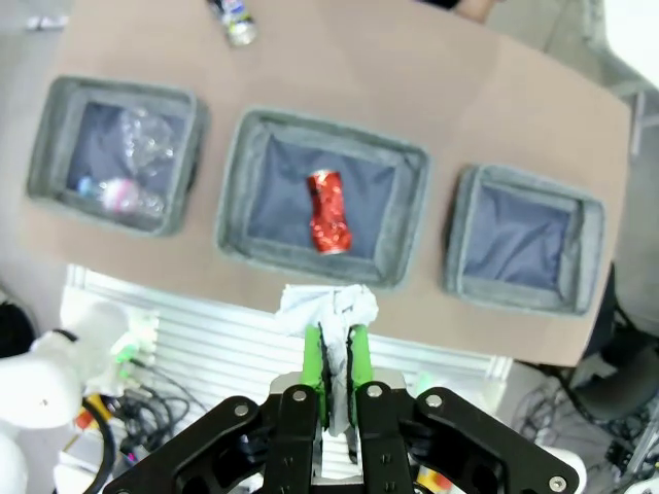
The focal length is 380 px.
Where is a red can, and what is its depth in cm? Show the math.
Position in the image: (327, 211)
Endpoints: (323, 170), (334, 253)
Size in pixels = √((334 − 323)² + (253 − 170)²) = 84 px
True size ≈ 12.4 cm
Depth = focal length × true size ÷ size in pixels = 380 × 12.4 ÷ 84 = 56.1 cm
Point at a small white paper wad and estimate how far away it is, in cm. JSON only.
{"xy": [330, 305], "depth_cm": 14.7}
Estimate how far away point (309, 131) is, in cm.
56.2
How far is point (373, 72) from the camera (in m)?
0.570
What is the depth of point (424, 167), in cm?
52.9
